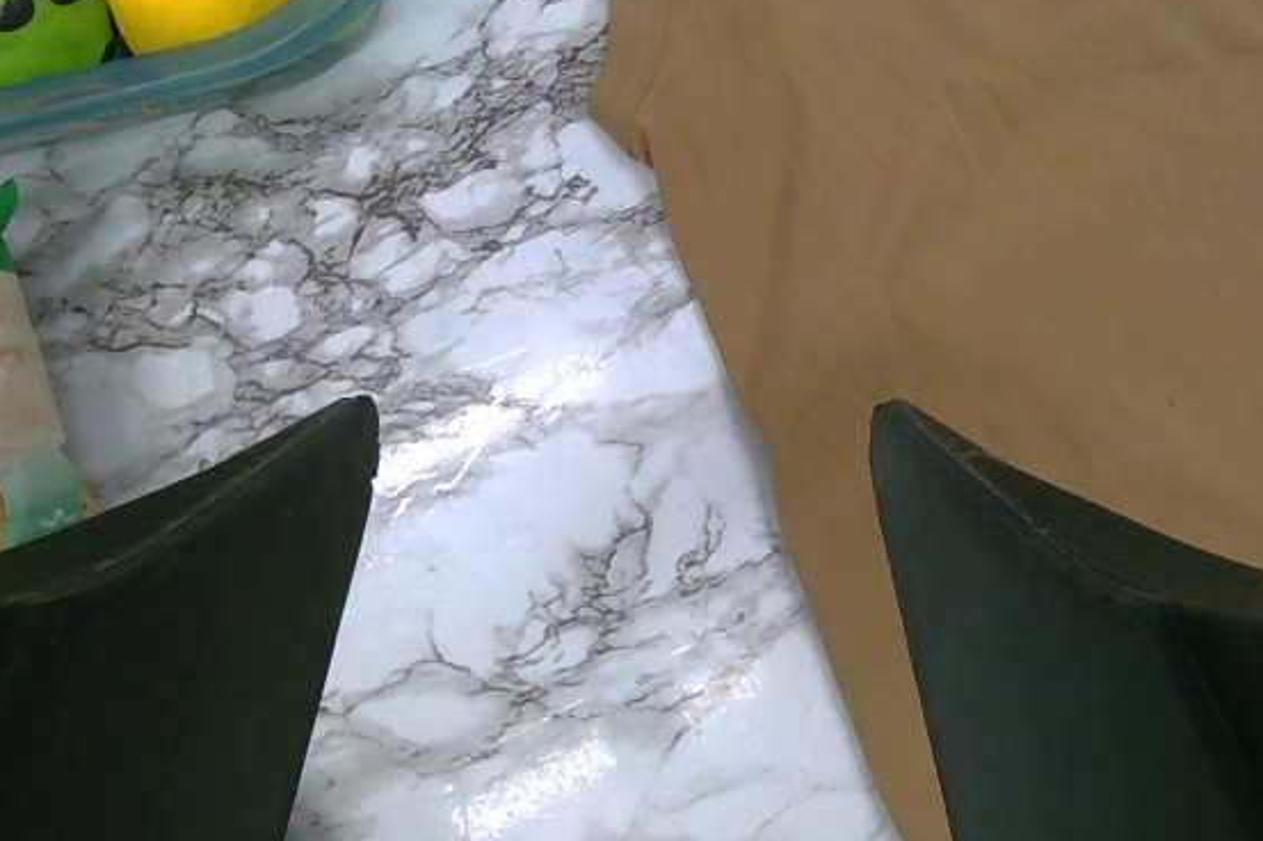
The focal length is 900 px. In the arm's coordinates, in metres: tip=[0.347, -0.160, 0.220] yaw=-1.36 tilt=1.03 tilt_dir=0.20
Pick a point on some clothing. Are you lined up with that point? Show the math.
Clothing: pixel (996, 69)
Going straight down, the gripper lands at: (635, 439)
Error right in the picture ≈ 0.145 m
Error up in the picture ≈ 0.149 m
Picture right, in the arm's axes = (cos(yaw), sin(yaw)) = (cos(-1.36), sin(-1.36)) = (0.209, -0.978)
Picture up, in the arm's axes = (-sin(yaw), cos(yaw)) = (0.978, 0.209)
Move = error right × picture right + error up × picture up = 0.145 × (0.209, -0.978) + 0.149 × (0.978, 0.209) = (0.176, -0.111) m
New position = tip + move = (0.347, -0.160) + (0.176, -0.111) = (0.523, -0.271) m
Length of the move = √(0.176² + (-0.111)²) = 0.208 m
Lined up (within 0.02 m)? 0.208 ≥ 0.02, so no
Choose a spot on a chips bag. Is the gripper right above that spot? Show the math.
Chips bag: pixel (1, 481)
Going straight down, the gripper lands at: (635, 439)
Error right in the picture ≈ -0.195 m
Error up in the picture ≈ -0.013 m
Picture right, in the arm's axes = (cos(yaw), sin(yaw)) = (cos(-1.36), sin(-1.36)) = (0.209, -0.978)
Picture up, in the arm's axes = (-sin(yaw), cos(yaw)) = (0.978, 0.209)
Move = error right × picture right + error up × picture up = -0.195 × (0.209, -0.978) + (-0.013) × (0.978, 0.209) = (-0.053, 0.188) m
New position = tip + move = (0.347, -0.160) + (-0.053, 0.188) = (0.294, 0.028) m
Length of the move = √((-0.053)² + 0.188²) = 0.195 m
Lined up (within 0.02 m)? 0.195 ≥ 0.02, so no
